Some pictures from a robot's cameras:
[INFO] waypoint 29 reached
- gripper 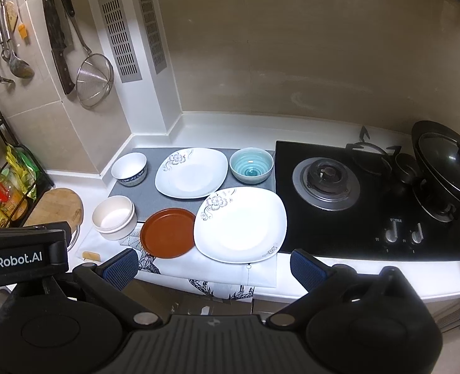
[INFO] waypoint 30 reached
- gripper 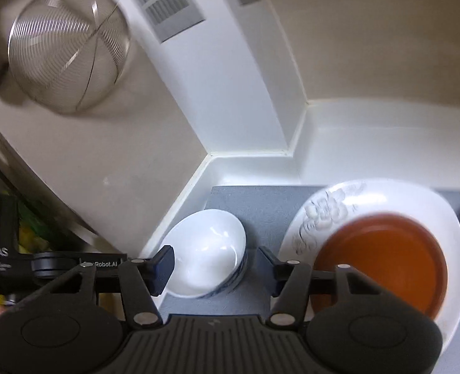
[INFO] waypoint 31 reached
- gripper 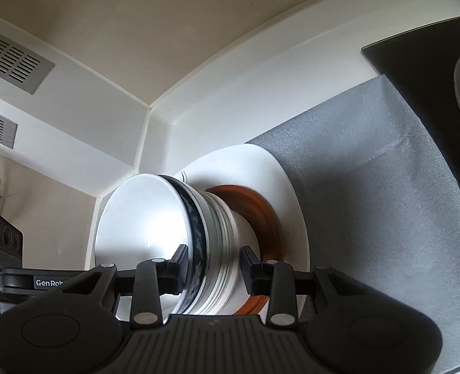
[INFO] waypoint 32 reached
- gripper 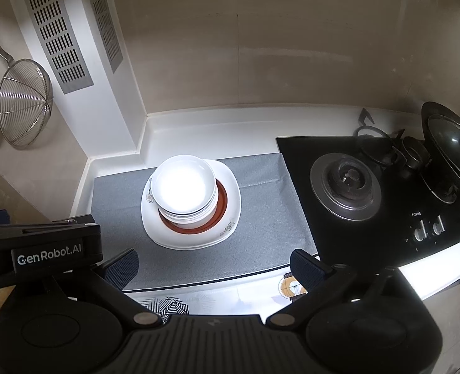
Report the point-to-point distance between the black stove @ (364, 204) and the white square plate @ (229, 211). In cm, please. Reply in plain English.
Straight line: 33 cm.
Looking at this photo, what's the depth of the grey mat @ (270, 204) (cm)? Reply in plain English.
It's roughly 52 cm from the lens.
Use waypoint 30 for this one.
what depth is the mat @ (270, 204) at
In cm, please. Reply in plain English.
I'd estimate 33 cm.
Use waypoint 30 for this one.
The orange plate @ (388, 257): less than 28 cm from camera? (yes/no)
yes
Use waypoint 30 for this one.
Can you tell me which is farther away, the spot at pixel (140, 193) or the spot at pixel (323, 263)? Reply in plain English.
The spot at pixel (140, 193).
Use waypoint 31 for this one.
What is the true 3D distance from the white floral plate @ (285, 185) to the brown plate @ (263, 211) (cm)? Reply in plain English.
Somewhere around 3 cm.
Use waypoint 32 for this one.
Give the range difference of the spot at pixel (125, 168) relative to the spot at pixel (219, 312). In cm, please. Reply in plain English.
About 19 cm further away.
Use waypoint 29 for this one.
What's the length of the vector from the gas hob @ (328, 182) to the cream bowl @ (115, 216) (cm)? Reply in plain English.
Best guess: 59 cm.
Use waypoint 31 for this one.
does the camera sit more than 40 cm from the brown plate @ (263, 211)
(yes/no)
no
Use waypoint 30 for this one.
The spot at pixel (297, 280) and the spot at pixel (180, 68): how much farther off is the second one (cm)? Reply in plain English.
by 21 cm
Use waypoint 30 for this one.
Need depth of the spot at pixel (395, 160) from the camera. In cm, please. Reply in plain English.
Roughly 29 cm from the viewpoint.
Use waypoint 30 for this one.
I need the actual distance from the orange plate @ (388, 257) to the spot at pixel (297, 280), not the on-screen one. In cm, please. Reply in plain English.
Roughly 19 cm.
